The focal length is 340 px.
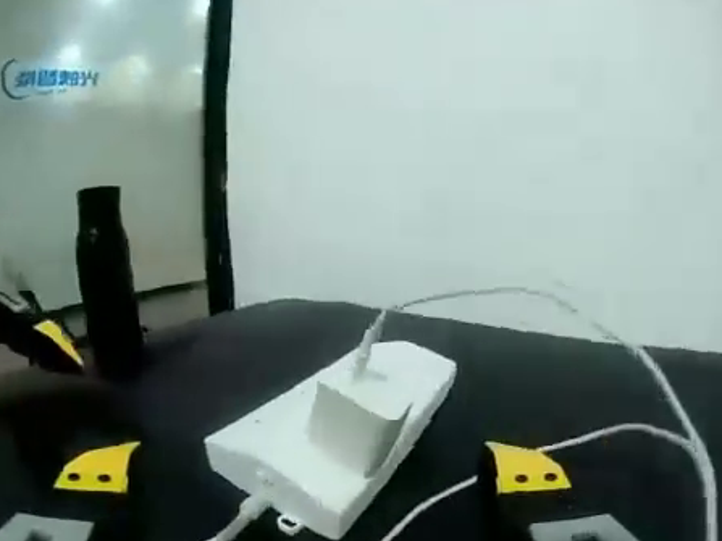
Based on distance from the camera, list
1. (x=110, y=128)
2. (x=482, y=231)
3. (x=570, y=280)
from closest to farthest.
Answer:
(x=570, y=280) < (x=482, y=231) < (x=110, y=128)

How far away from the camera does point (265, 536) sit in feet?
0.428

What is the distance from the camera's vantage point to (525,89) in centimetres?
40.1

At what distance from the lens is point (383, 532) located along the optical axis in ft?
0.453

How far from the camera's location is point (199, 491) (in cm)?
15.7

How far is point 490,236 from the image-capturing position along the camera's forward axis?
18.74 inches

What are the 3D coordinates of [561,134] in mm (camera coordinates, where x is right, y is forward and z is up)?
(283, 389, 190)

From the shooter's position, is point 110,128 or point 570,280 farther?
point 110,128

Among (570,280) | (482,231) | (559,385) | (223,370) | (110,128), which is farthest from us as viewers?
(110,128)

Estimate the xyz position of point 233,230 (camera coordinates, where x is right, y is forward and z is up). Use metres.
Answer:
(-0.312, 0.796, 0.103)

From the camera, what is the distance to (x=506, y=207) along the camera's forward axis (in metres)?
0.456

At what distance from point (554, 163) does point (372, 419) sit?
430 mm

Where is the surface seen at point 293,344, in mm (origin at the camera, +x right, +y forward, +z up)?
(-87, 430, -97)

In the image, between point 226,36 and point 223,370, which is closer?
point 223,370

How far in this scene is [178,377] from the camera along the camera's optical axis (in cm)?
31.8

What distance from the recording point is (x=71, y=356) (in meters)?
0.153

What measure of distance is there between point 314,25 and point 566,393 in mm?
753

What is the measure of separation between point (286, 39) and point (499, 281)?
0.656 m

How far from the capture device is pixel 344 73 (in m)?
0.561

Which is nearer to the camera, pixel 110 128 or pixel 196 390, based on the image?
pixel 196 390

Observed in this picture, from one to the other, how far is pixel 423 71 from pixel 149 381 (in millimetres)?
582

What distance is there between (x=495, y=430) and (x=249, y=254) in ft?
2.229

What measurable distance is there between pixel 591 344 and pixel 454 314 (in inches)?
8.85
